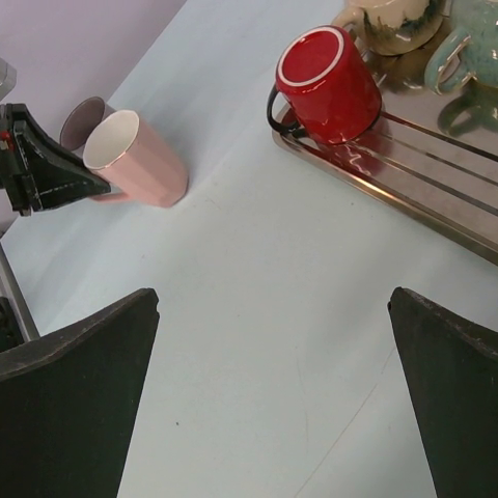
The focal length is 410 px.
Printing this photo line by line beginning at the top, would the pink mug located at [132, 140] start printing later than the cream mug located at [392, 26]?
Yes
Does nudging the red mug located at [326, 82] toward the right edge of the picture mean closing in on the pink mug located at [132, 140] sideways?
No
Seen from the wrist camera, if the pink mug located at [132, 140] were carried over to a box held by the gripper, which way would the pink mug located at [132, 140] move, right or left?
Right
If the red mug located at [326, 82] slid straight away from the gripper, which way would it move across this image, left or right?
Right
Annotating this image, I draw a line starting at the cream mug located at [392, 26] and ending at the gripper. Does it head right or left?
Left
In pixel coordinates with the origin at the top-left and y increasing downward, which has the larger y value: the pink mug located at [132, 140] or the cream mug located at [392, 26]?
The pink mug
